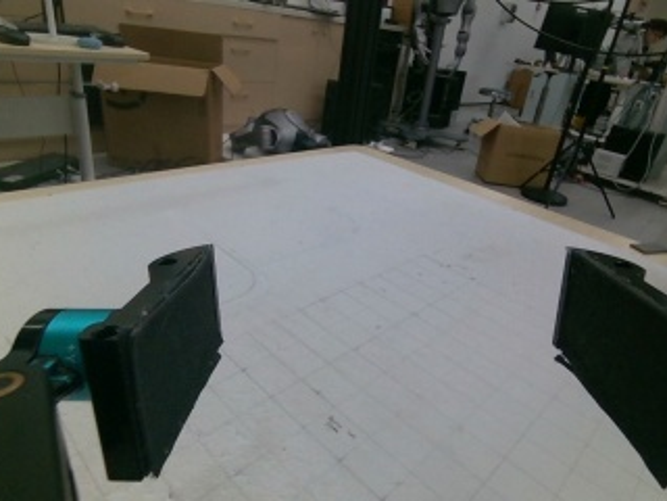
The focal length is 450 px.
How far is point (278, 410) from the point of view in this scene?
0.214 metres

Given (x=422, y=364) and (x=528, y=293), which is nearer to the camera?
(x=422, y=364)

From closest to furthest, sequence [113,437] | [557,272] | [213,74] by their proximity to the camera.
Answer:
[113,437] → [557,272] → [213,74]

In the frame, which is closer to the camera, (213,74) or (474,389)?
(474,389)

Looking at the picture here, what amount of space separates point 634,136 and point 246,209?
3432 mm

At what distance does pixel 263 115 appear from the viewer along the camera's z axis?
261.6 centimetres

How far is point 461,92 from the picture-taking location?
4.062 meters

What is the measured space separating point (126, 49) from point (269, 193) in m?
1.320

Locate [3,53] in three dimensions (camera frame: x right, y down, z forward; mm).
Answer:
(-863, -515, 1195)

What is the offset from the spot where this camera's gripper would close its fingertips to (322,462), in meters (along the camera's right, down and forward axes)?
(-0.017, 0.082, 0.078)

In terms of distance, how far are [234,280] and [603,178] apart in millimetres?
3386

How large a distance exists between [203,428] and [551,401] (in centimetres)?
17.9

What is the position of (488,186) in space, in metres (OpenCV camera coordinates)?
(0.973, -0.398, 2.810)

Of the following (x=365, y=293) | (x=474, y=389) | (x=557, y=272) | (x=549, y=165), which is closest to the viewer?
(x=474, y=389)

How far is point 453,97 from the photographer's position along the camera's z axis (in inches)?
154.08

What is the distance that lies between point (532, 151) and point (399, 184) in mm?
2517

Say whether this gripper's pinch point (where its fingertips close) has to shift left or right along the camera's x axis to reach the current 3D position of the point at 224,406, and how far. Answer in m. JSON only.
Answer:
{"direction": "left", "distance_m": 0.063}

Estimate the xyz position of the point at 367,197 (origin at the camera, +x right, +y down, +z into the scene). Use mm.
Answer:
(38, -58, 492)

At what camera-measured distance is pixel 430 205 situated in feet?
1.617

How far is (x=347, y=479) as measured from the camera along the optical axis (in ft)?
0.608

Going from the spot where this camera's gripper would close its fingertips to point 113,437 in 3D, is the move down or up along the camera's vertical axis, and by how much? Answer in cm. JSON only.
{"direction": "down", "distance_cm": 2.0}

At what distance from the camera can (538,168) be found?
276.2 centimetres

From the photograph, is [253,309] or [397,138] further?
[397,138]

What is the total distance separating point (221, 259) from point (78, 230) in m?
0.117

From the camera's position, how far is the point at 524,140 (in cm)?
270.6

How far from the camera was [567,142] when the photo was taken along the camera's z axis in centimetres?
288.2

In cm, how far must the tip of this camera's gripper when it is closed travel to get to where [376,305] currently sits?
19.3
